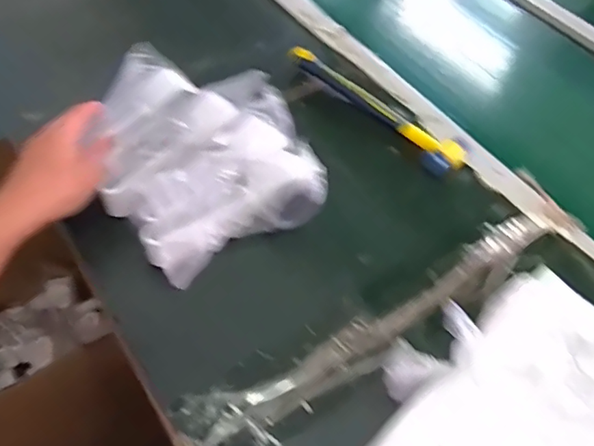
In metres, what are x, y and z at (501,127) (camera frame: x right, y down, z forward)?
(0.762, -0.356, 2.021)

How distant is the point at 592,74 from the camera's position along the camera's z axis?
5.803 ft

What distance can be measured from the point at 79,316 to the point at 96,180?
21.73 inches

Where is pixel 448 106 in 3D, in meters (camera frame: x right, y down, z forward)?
(0.582, -0.448, 2.079)

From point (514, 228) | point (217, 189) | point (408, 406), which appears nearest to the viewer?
point (408, 406)

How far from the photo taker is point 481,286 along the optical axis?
0.496 meters

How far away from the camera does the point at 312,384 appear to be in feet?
1.445

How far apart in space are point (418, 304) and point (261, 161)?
19.0 cm

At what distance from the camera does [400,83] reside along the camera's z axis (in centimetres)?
66.9

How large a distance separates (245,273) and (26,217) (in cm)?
23.0

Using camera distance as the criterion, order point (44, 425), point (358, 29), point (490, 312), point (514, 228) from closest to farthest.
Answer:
point (490, 312) → point (514, 228) → point (44, 425) → point (358, 29)

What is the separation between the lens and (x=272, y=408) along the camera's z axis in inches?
16.72

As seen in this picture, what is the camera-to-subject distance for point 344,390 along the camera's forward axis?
436mm

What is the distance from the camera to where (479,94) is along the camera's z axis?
2.025 meters

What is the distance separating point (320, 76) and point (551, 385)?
43.9cm

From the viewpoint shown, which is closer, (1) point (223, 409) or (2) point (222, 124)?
(1) point (223, 409)

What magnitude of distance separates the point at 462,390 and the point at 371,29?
72.32 inches

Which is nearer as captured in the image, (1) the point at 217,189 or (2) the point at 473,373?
(2) the point at 473,373

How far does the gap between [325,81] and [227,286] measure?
0.280m

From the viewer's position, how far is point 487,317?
1.413 ft

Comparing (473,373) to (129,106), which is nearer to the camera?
(473,373)

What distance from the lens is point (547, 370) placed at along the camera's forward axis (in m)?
0.402

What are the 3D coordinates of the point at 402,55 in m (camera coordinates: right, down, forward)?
(0.398, -0.632, 2.039)
